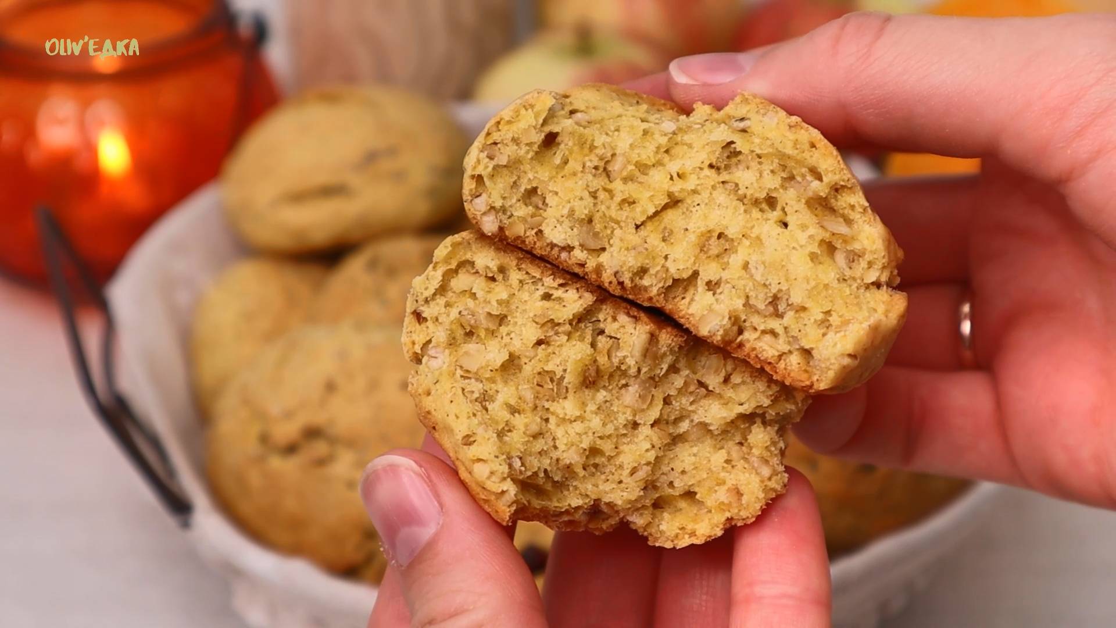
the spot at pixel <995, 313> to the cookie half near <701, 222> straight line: 9.9 centimetres
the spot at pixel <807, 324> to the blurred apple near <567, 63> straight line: 25.6 centimetres
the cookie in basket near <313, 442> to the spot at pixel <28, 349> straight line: 16.6 centimetres
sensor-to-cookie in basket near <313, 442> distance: 39.1 centimetres
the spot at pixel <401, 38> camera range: 54.1 centimetres
